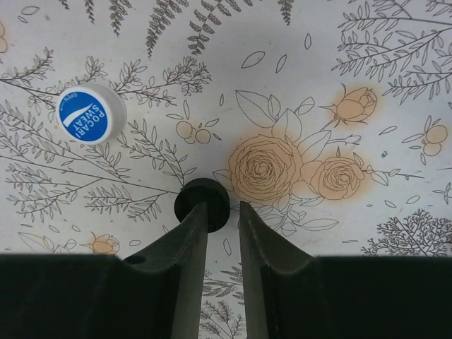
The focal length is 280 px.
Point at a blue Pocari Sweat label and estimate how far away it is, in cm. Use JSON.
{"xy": [82, 113], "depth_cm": 13.3}
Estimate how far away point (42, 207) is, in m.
0.175
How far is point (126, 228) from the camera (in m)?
0.176
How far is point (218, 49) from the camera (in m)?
0.132
